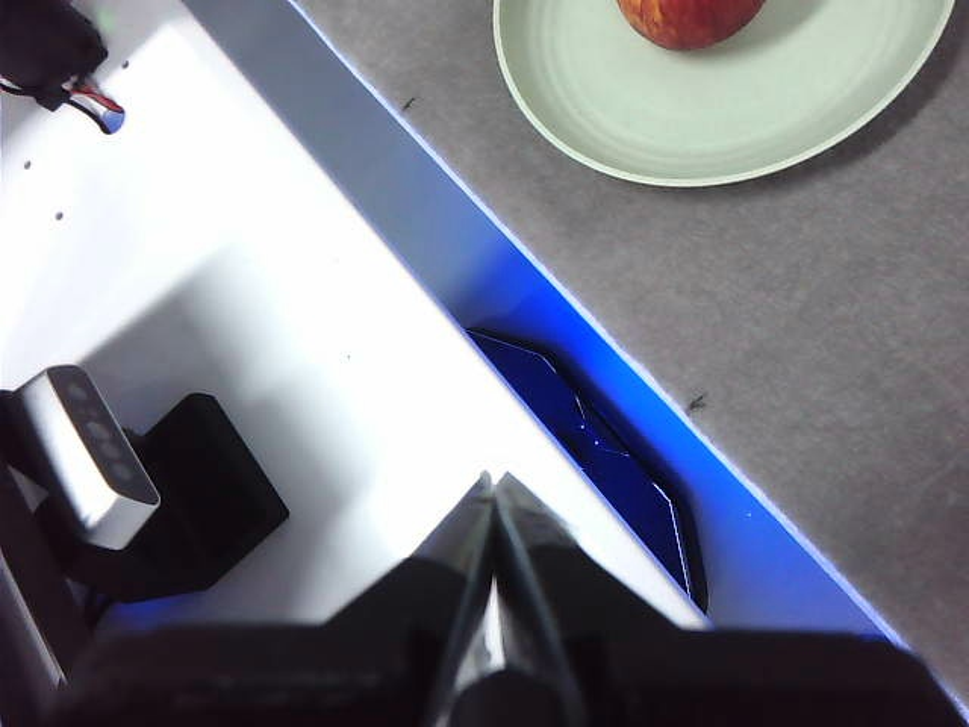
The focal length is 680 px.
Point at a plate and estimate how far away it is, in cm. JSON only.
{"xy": [729, 105], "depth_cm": 31.8}
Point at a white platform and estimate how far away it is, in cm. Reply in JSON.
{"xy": [227, 302], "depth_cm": 38.5}
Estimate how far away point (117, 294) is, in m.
0.410
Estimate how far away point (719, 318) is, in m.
0.305
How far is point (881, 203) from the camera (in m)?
0.293
